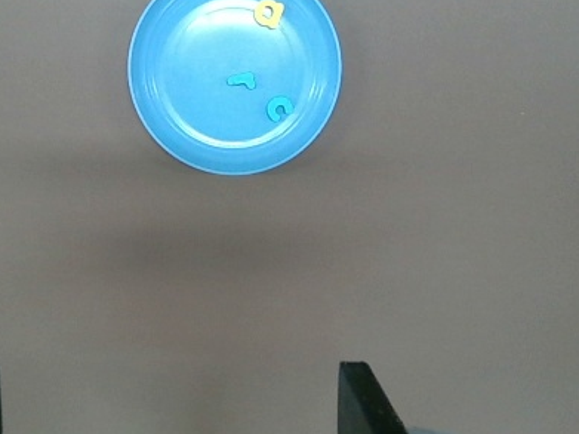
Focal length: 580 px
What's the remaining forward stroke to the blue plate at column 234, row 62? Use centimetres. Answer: 40 cm ahead.
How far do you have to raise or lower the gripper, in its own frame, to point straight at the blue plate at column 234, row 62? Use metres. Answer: It's 0.12 m up.
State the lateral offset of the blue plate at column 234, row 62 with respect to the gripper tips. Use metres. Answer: About 0.04 m right, I think.
